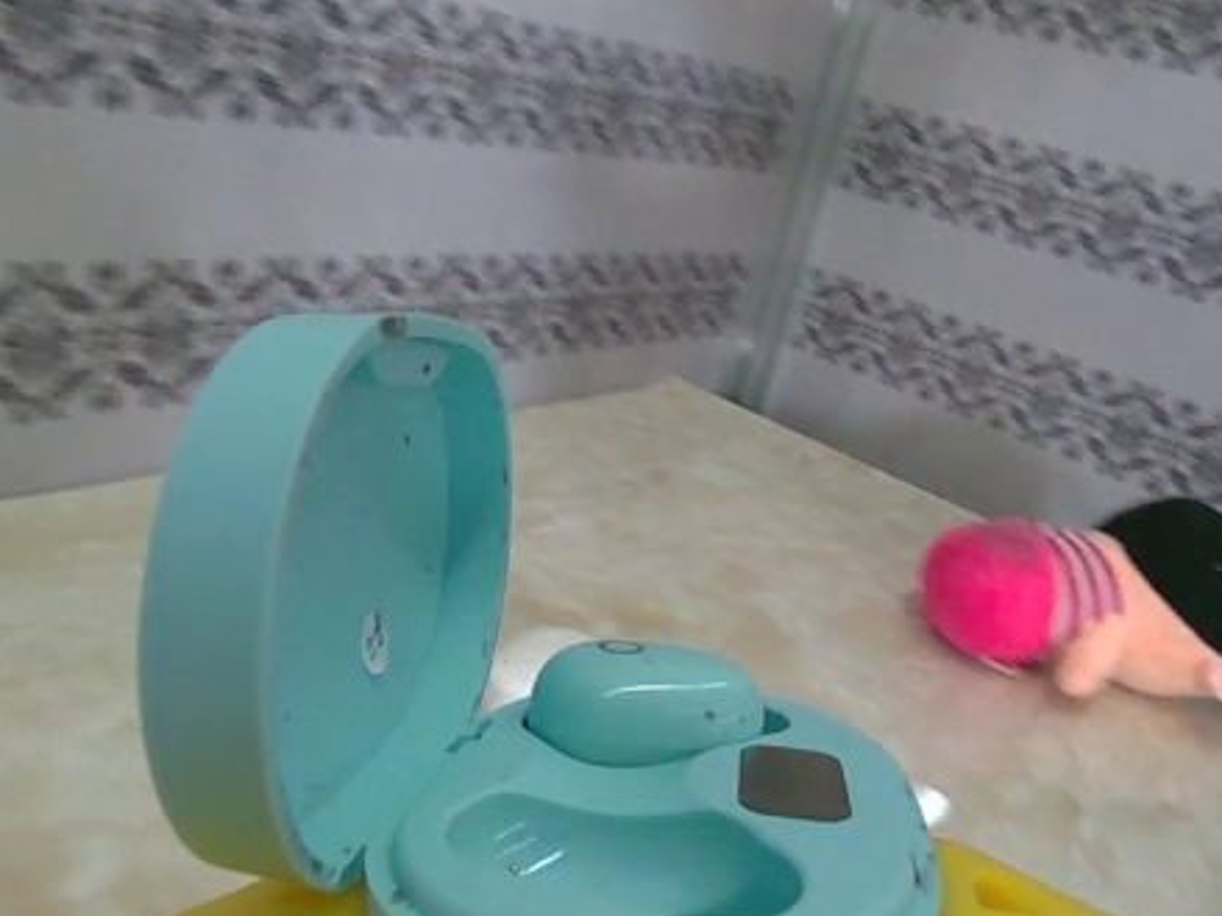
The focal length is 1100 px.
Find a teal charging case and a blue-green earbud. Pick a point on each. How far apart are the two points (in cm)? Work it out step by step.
Teal charging case: pixel (649, 881), depth ~ 7.8 cm
Blue-green earbud: pixel (619, 705), depth ~ 9.2 cm
Difference across the image ~ 1.0 cm
Depth difference = 9.2 - 7.8 = 1.4 cm
Distance = sqrt(difference across the image**2 + depth difference**2) = sqrt(1.0**2 + 1.4**2) = 1.7 cm
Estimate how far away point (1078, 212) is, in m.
0.759
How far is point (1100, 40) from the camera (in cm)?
72.9
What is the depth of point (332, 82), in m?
0.524
